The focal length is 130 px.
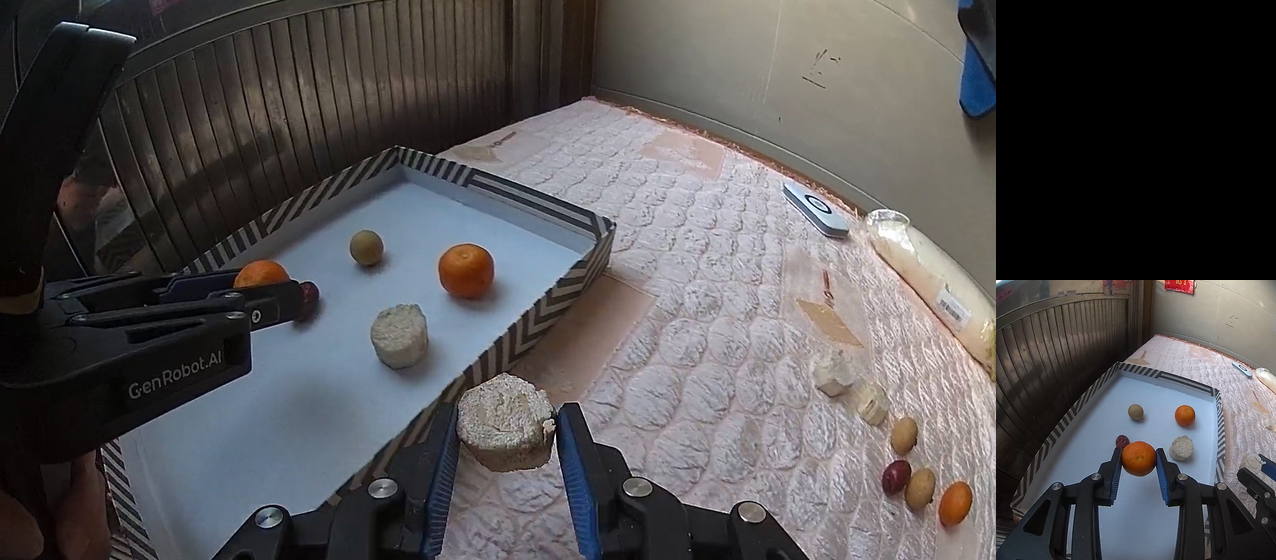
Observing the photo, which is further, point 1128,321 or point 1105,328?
point 1128,321

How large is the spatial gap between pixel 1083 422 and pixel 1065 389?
171 millimetres

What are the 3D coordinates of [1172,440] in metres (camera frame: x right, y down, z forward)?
(0.055, 0.030, 0.193)

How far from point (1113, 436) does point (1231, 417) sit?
238mm

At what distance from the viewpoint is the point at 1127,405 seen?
23.5 cm

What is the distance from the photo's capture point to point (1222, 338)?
552 millimetres

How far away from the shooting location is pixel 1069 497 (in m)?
0.065

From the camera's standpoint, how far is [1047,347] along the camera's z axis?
20.9 centimetres

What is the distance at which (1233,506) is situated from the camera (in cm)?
4.7

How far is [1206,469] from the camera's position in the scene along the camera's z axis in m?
0.163

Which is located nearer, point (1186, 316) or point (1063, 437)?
point (1063, 437)

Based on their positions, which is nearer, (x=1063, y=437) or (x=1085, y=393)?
(x=1063, y=437)

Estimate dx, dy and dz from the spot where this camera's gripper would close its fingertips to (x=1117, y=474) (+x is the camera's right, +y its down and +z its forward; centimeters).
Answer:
(-1.5, 0.3, -4.2)

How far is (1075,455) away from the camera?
0.173 meters

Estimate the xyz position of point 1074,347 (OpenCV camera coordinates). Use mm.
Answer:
(-165, -193, 290)

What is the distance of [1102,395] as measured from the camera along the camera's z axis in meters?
0.247

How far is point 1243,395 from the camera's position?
0.285m

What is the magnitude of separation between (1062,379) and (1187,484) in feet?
1.135

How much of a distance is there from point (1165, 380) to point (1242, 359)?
0.746 metres

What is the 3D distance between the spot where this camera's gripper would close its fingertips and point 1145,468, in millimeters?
26

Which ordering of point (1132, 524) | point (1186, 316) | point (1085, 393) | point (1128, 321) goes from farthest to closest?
point (1186, 316)
point (1128, 321)
point (1085, 393)
point (1132, 524)

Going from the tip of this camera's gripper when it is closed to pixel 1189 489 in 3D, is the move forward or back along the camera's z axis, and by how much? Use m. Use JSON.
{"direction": "back", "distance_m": 0.065}

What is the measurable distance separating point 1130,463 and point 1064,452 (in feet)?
0.406

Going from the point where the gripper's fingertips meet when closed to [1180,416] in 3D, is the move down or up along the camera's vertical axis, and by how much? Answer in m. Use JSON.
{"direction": "up", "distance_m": 0.042}

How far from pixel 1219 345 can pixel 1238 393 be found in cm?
52.8

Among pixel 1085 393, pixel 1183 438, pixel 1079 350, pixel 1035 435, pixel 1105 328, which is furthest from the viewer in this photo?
pixel 1105 328

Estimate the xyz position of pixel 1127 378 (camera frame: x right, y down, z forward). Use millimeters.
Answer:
(-19, -92, 287)
